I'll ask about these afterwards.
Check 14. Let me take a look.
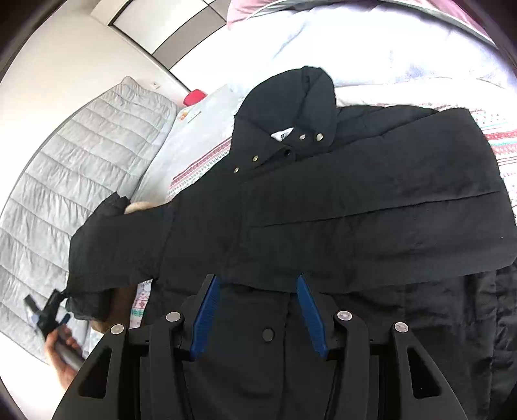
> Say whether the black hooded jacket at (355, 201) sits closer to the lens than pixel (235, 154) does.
Yes.
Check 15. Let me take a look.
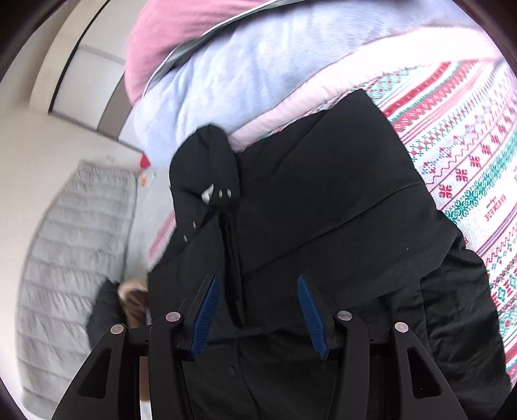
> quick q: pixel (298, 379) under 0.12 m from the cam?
No.
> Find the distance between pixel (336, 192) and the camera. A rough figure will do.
Around 0.18 m.
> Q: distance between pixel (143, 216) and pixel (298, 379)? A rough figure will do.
Around 1.01 m.
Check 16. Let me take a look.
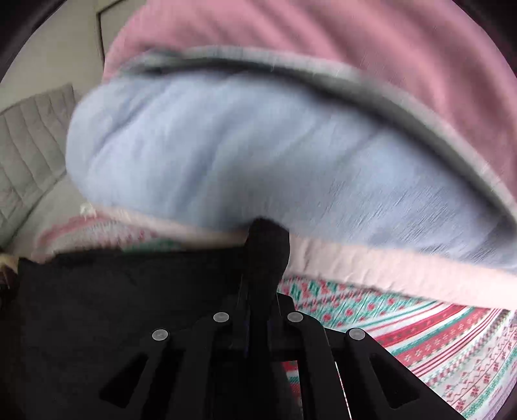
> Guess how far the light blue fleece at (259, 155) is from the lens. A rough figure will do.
Around 0.13 m.
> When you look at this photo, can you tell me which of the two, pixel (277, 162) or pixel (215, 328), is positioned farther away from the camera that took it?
Pixel (277, 162).
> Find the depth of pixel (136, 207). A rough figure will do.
Around 0.20 m.
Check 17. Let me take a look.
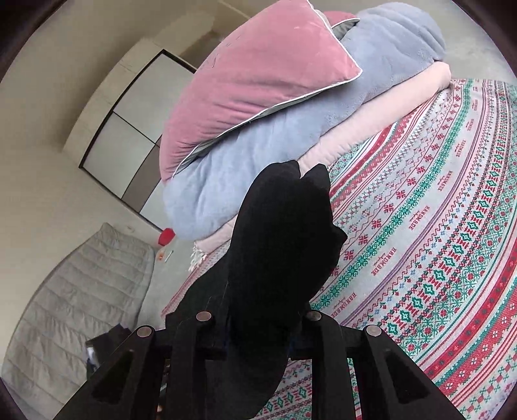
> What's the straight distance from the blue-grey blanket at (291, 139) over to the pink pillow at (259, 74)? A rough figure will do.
Around 0.16 m.
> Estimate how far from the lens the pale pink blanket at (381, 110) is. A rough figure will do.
Around 0.31 m.
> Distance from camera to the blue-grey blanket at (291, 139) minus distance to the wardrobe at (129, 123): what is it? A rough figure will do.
Around -1.20 m.
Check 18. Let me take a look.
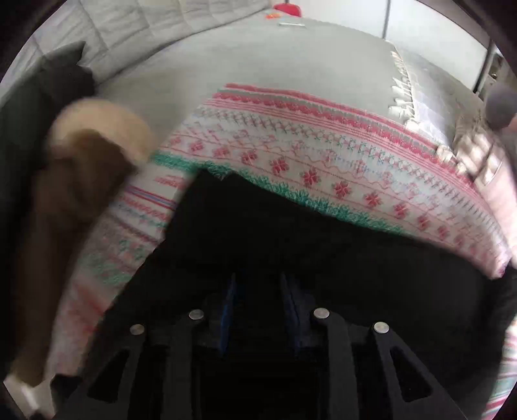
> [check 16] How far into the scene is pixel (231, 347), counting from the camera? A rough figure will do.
Around 0.06 m.
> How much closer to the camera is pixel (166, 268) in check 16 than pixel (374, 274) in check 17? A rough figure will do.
0.05 m.
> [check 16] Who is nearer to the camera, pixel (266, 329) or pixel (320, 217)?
Pixel (266, 329).
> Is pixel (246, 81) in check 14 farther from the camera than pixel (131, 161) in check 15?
No.
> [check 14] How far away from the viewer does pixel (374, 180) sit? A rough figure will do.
Around 0.19 m.
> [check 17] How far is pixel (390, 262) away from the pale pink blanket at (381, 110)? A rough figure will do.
Around 0.32 m.
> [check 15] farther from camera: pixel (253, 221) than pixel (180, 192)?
No.
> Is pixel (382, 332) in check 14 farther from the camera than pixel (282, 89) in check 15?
No.
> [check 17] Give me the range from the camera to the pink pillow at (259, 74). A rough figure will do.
Around 0.30 m.
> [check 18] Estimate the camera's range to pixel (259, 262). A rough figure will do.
Around 0.13 m.
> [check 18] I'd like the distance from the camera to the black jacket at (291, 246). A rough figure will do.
Around 0.13 m.
